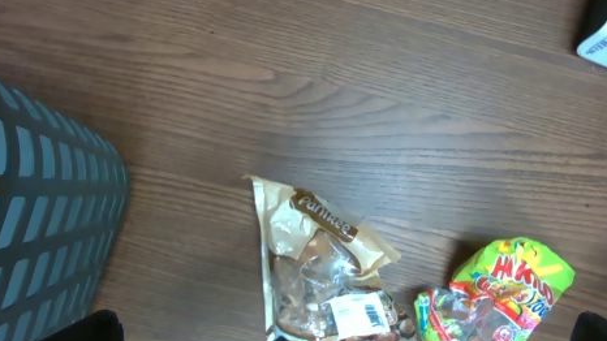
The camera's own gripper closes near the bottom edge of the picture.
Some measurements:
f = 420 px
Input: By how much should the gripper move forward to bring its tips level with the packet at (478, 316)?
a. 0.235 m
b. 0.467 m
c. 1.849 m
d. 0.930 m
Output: a. 0.235 m
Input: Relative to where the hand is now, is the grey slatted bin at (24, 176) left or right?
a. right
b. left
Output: b. left
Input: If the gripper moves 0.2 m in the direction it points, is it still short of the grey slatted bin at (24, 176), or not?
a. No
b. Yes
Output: a. No
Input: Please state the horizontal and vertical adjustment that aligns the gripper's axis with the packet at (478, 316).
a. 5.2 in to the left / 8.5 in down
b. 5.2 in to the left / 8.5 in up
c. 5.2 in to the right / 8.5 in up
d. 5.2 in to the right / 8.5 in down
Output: d. 5.2 in to the right / 8.5 in down
